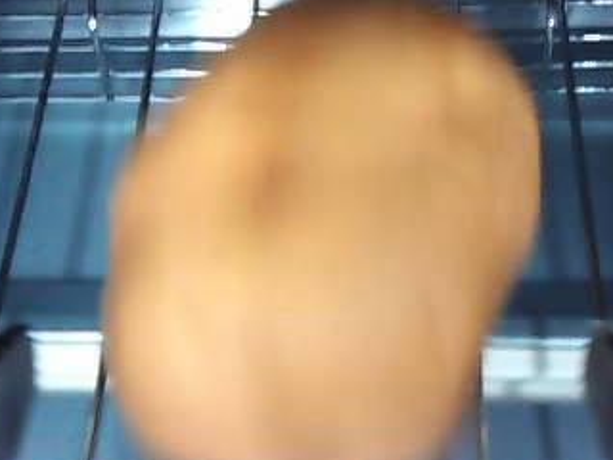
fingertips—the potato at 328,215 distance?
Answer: 26 mm
